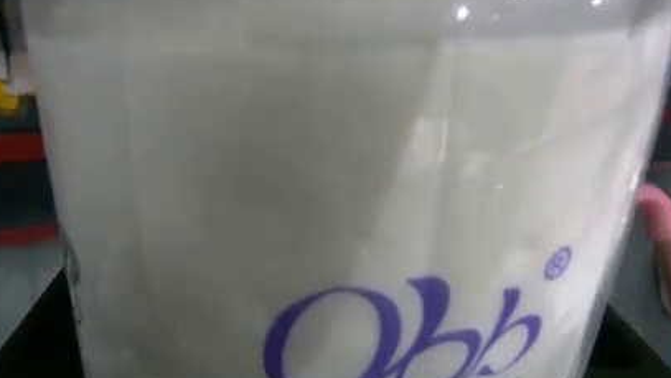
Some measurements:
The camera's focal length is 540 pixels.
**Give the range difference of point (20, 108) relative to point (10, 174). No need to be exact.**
-31 centimeters

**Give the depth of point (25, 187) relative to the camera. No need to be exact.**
96 centimeters

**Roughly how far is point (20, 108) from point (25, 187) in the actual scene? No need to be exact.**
39 centimeters

